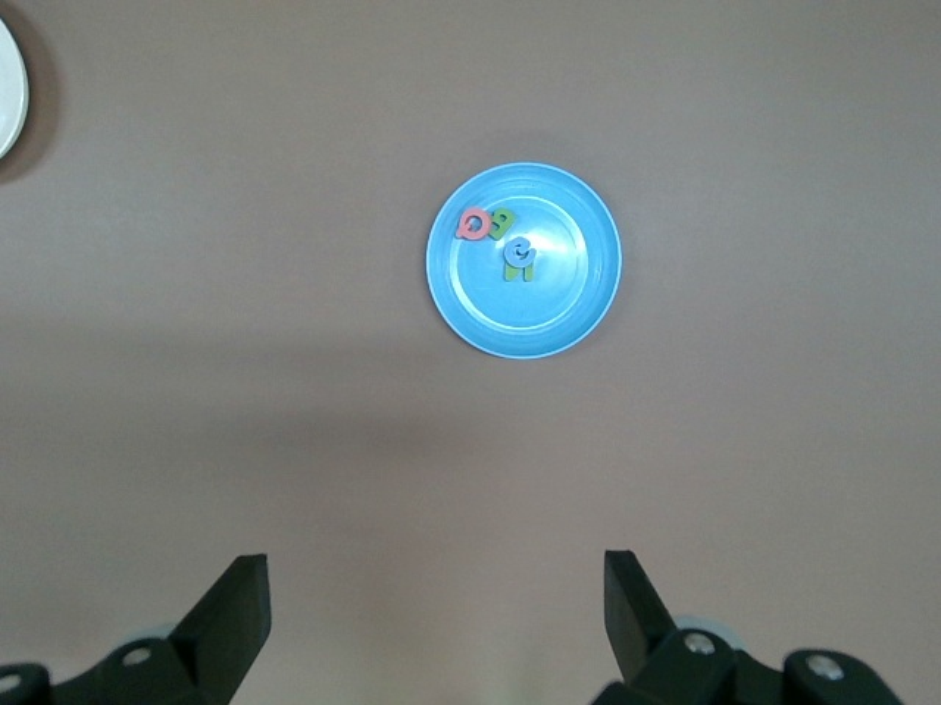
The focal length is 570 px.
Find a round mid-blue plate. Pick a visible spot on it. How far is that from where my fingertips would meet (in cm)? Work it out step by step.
Where the fingertips would meet: pixel (436, 561), depth ≈ 16.4 cm
Round mid-blue plate: pixel (524, 243), depth ≈ 58.8 cm
Ahead = object depth - fingertip depth = 58.8 - 16.4 = 42.4 cm
Right of the fingertips ≈ 6.3 cm
Down from the fingertips ≈ -17.5 cm
Distance = √(ahead² + right² + down²) = √(42.4² + 6.3² + (-17.5)²) = 46.3 cm
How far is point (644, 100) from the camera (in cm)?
57.4
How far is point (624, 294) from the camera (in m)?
0.600
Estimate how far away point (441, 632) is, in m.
0.654
